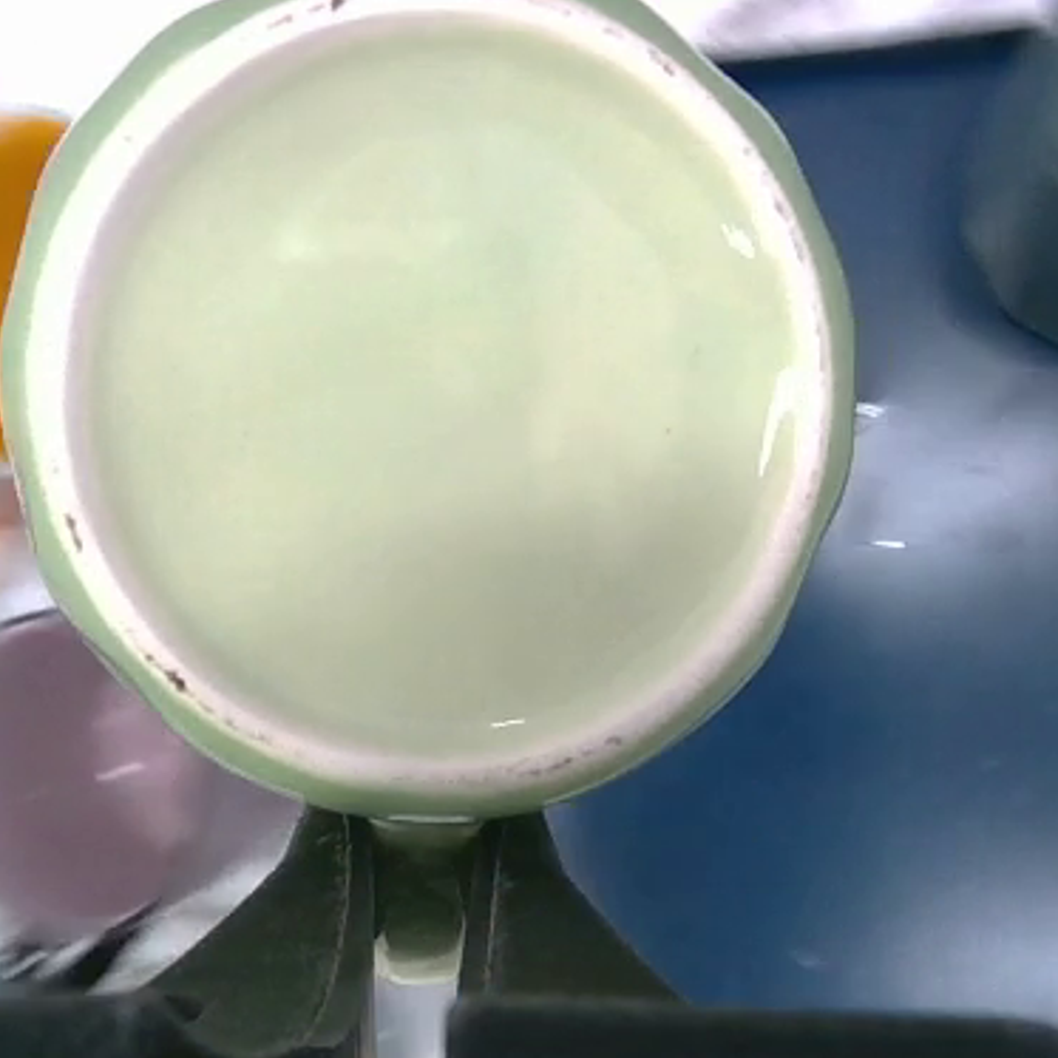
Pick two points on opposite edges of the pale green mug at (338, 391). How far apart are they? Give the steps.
True size ≈ 7.8 cm
Edges: (1, 391), (852, 391)
Size in the image = 852 - 1 = 851 px
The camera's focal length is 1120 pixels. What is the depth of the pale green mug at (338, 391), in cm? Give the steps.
Distance = focal length · true size / size in the image = 1120 · 7.8 / 851 = 10.3 cm
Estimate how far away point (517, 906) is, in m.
0.095
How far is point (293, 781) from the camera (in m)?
0.104
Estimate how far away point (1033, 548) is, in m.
0.308
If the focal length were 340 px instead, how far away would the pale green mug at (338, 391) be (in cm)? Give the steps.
Distance = focal length · true size / size in the image = 340 · 7.8 / 851 = 3.1 cm
